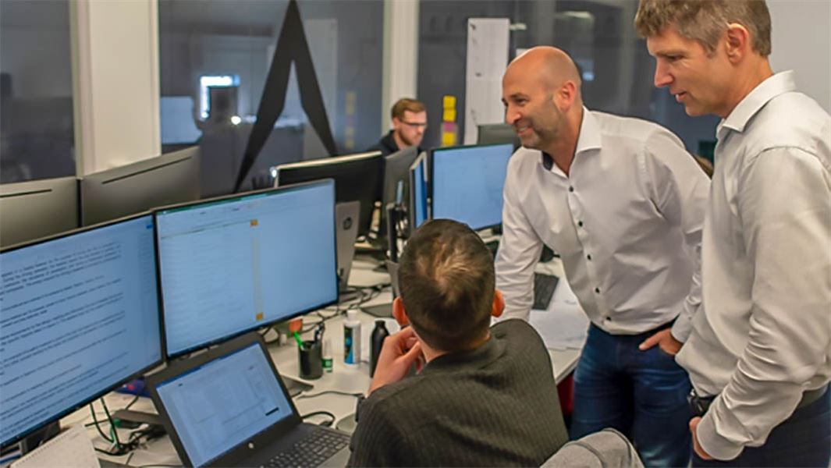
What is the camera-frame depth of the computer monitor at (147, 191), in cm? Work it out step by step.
Edge pixels: (80, 200), (199, 171)
Actual size across the view ~ 31.5 cm
Size in the image = sqrt((199 - 80)**2 + (200 - 171)**2) = 122 px
Focal length ~ 820 px
Depth = focal length * actual size / size in the image = 820 * 31.5 / 122 = 211.7 cm
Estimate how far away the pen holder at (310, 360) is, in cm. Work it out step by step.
Edge pixels: (310, 340), (311, 380)
Actual size across the view ~ 10.4 cm
Size in the image = sqrt((311 - 310)**2 + (380 - 340)**2) = 40 px
Depth = focal length * actual size / size in the image = 820 * 10.4 / 40 = 213.2 cm
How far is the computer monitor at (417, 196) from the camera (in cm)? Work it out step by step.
Edge pixels: (419, 154), (419, 226)
Actual size across the view ~ 24.4 cm
Size in the image = 226 - 154 = 72 px
Depth = focal length * actual size / size in the image = 820 * 24.4 / 72 = 277.9 cm
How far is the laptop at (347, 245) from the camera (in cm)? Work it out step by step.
Edge pixels: (345, 202), (345, 289)
Actual size across the view ~ 30.7 cm
Size in the image = 289 - 202 = 87 px
Depth = focal length * actual size / size in the image = 820 * 30.7 / 87 = 289.4 cm
